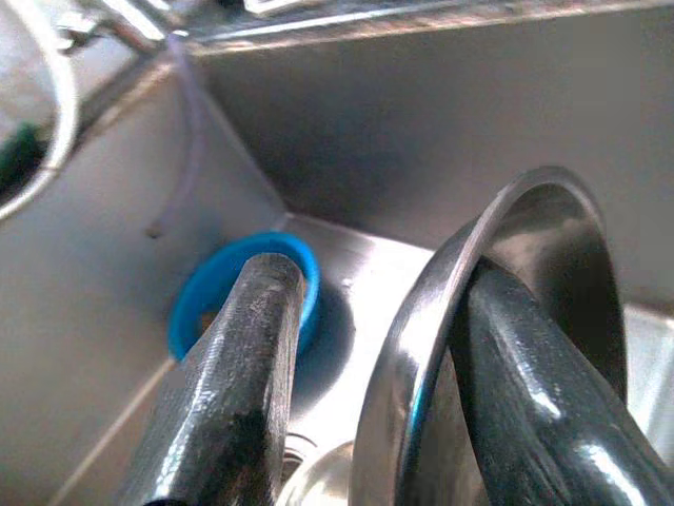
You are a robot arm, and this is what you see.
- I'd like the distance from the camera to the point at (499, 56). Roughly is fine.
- Its depth is about 20cm.
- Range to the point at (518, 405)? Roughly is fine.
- Approximately 6cm.
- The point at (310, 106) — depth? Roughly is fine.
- Close to 31cm.
